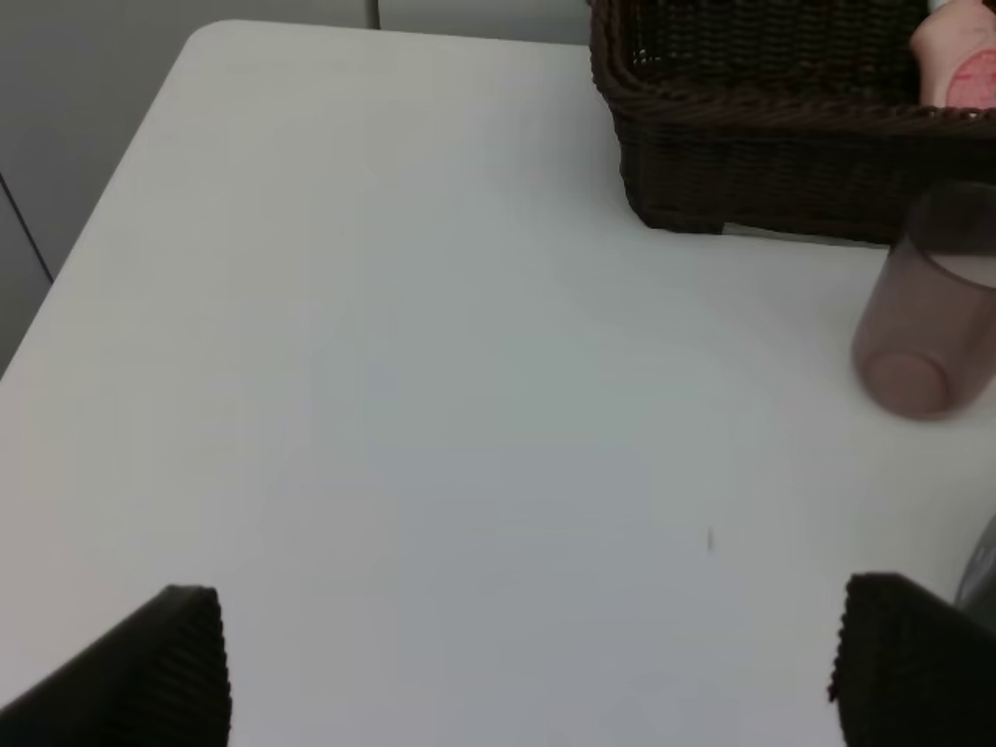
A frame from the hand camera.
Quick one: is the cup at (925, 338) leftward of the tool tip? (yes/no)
no

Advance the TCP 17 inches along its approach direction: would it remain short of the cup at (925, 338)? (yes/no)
no

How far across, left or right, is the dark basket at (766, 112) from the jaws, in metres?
0.122 metres to the right, approximately.

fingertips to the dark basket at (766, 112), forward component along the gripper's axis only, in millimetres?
It's 359 millimetres.

